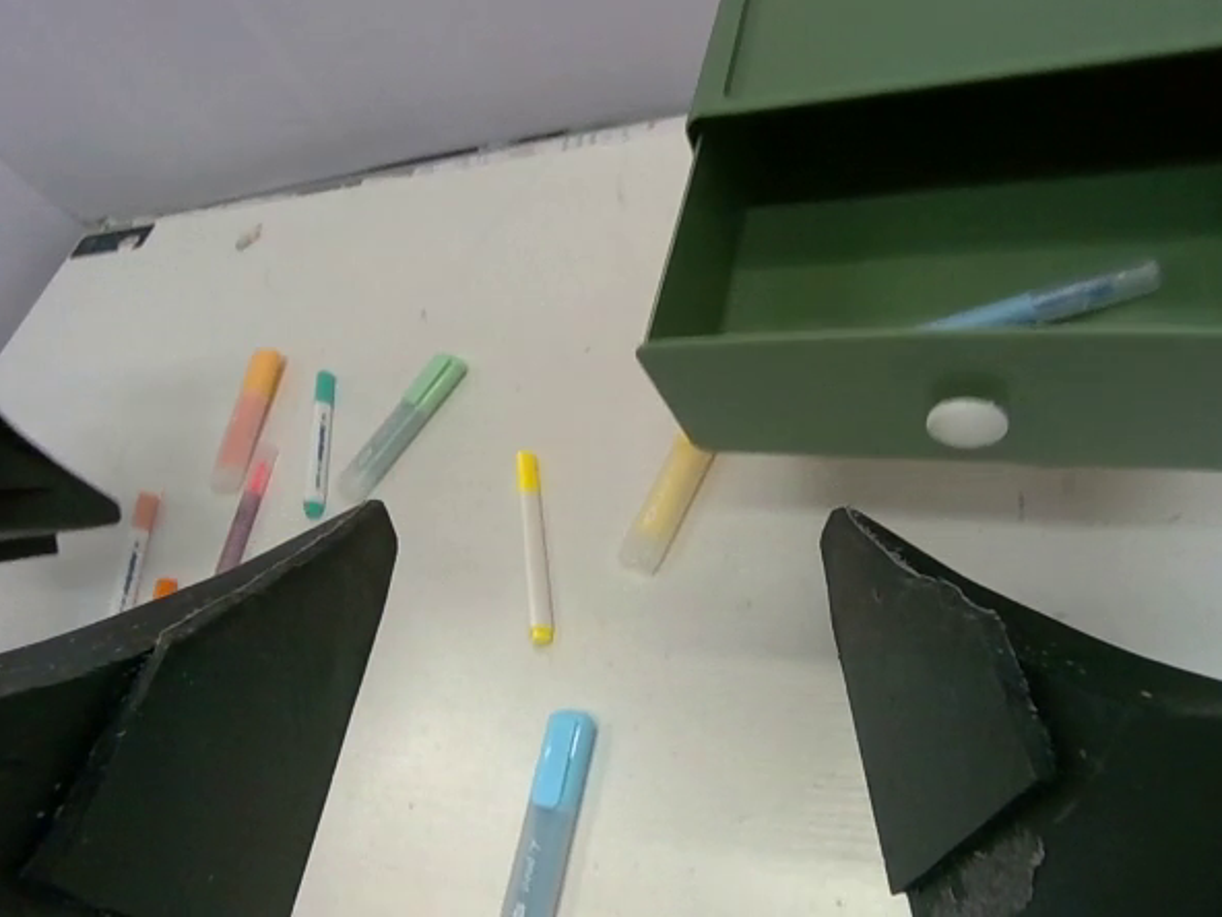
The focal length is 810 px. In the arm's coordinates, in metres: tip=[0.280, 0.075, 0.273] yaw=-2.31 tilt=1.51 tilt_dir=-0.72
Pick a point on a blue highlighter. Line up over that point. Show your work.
Blue highlighter: pixel (548, 794)
Where the gripper would land: (820, 805)
Error right in the image ≈ -0.121 m
Error up in the image ≈ 0.008 m
Image right, in the arm's axes = (cos(yaw), sin(yaw)) = (cos(-2.31), sin(-2.31)) = (-0.674, -0.739)
Image up, in the arm's axes = (-sin(yaw), cos(yaw)) = (0.739, -0.674)
Move = error right × image right + error up × image up = -0.121 × (-0.674, -0.739) + 0.008 × (0.739, -0.674) = (0.087, 0.084) m
New position = tip + move = (0.280, 0.075) + (0.087, 0.084) = (0.367, 0.159) m
Length of the move = √(0.087² + 0.084²) = 0.121 m
Lined up to begin with (within 0.02 m)? 0.121 ≥ 0.02, so no
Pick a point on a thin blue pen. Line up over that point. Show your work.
Thin blue pen: pixel (1053, 300)
Where the gripper would land: (820, 805)
Error right in the image ≈ 0.115 m
Error up in the image ≈ 0.116 m
Image right, in the arm's axes = (cos(yaw), sin(yaw)) = (cos(-2.31), sin(-2.31)) = (-0.674, -0.739)
Image up, in the arm's axes = (-sin(yaw), cos(yaw)) = (0.739, -0.674)
Move = error right × image right + error up × image up = 0.115 × (-0.674, -0.739) + 0.116 × (0.739, -0.674) = (0.008, -0.163) m
New position = tip + move = (0.280, 0.075) + (0.008, -0.163) = (0.288, -0.088) m
Length of the move = √(0.008² + (-0.163)²) = 0.163 m
Lined up to begin with (within 0.02 m)? 0.163 ≥ 0.02, so no
